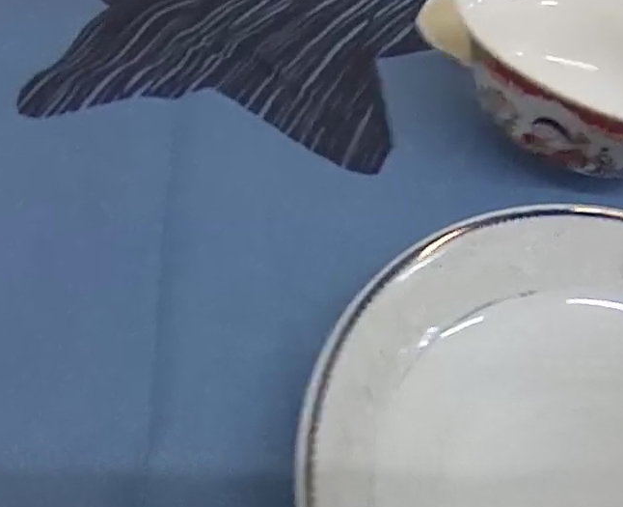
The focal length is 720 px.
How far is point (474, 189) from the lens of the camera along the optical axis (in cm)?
25.3

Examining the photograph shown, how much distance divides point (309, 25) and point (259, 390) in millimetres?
192

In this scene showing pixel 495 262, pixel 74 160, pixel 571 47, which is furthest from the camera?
pixel 571 47

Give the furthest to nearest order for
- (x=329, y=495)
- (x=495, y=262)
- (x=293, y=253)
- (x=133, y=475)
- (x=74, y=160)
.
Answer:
(x=74, y=160)
(x=293, y=253)
(x=495, y=262)
(x=133, y=475)
(x=329, y=495)

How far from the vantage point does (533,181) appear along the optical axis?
26.0 cm

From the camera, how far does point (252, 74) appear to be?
28.9cm

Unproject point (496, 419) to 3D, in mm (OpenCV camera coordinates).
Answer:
(48, 43, 180)

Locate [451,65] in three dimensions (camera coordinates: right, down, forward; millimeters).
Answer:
(60, -85, 308)

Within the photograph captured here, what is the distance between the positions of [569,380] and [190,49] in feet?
0.682

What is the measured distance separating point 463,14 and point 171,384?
0.154m

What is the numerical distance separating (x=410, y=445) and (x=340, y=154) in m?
0.122

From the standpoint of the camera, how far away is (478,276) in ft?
0.632

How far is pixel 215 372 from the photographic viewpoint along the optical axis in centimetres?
19.6

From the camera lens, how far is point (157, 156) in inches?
9.96

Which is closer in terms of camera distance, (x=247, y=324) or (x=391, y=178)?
(x=247, y=324)

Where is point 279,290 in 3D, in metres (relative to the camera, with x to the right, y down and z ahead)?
(-0.010, 0.011, 0.216)

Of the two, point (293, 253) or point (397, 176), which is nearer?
point (293, 253)

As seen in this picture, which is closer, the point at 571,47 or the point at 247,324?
the point at 247,324

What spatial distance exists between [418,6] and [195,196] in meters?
0.173

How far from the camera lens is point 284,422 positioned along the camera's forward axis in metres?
0.187

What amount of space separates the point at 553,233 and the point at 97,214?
0.471ft

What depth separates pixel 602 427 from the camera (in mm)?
181

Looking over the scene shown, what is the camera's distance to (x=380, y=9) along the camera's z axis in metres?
0.338
